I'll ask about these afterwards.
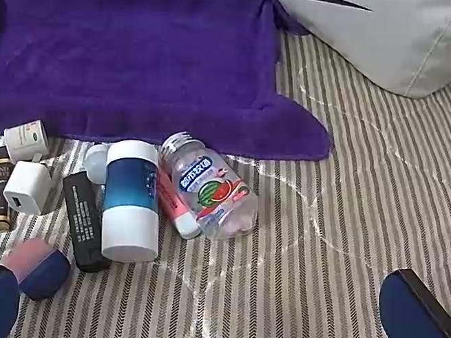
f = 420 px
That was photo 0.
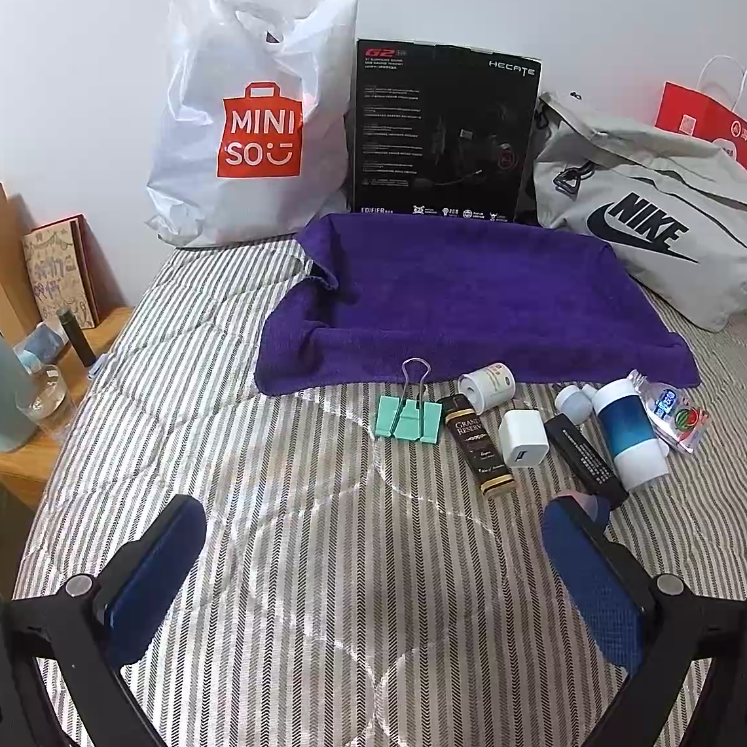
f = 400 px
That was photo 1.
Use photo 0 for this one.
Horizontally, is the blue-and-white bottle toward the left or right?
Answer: Left
